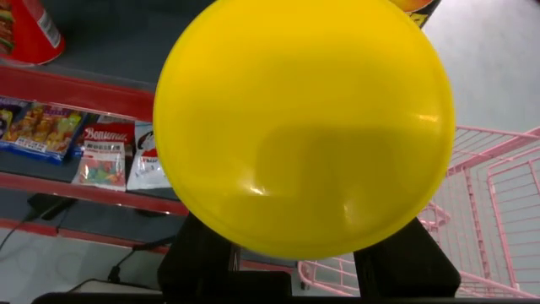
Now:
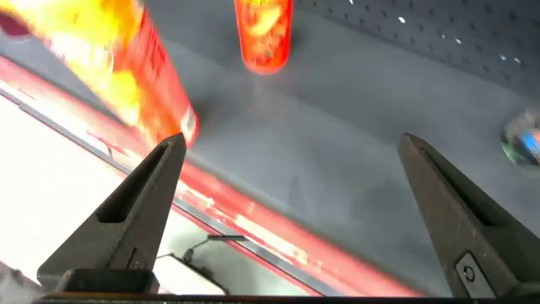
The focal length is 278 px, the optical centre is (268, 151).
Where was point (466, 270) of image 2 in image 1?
on the gripper
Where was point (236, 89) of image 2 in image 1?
[102, 14]
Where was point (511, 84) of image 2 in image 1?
out of view
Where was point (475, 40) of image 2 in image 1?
out of view
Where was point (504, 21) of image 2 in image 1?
out of view
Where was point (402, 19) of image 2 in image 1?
out of view
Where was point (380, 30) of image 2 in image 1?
out of view
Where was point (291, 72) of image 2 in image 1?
out of view
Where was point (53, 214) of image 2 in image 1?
out of view
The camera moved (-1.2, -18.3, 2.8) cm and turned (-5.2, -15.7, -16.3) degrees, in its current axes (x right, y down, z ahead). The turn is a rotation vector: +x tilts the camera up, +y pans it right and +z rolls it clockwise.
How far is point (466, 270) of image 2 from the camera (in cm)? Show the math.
Same point in image 1: it moves with the camera, so can't triangulate
Depth ≈ 7.9 cm
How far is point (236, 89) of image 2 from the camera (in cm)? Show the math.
Same point in image 1: (102, 14)
Lens distortion: small
With the camera's turn undone = (102, 14) rotated by (5.2, 15.7, 16.3) degrees = (230, -33)
Disparity in y = -33 - 89 = -122 px
Pixels from centre = -33 - 151 = -184 px
Depth = (focal length * move down - pixels from centre * move ahead) / disparity = (278 * (-18.3) - (-184) * 2.8) / (-122) = (-5087.4 - (-515.2)) / (-122) = -4572.2 / (-122) = 37.5 cm
